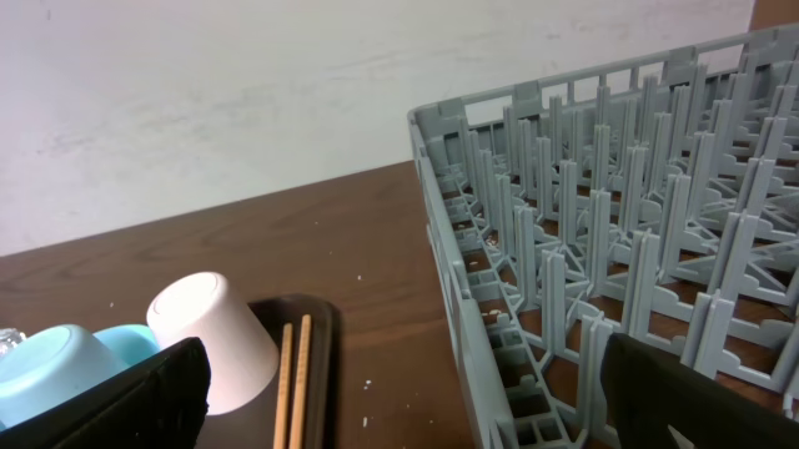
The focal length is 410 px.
Tell me: which way should the gripper move sideways to avoid the white cup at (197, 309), left or right?
Options: left | right
right
Pretend the robot grabs the white cup and brings it to the grey rack at (722, 201). Does the gripper carry it left or right in the frame?
Options: right | left
right
In the image, to move the grey rack at (722, 201) to the white cup, is the direction down or up?
Options: down | up
down
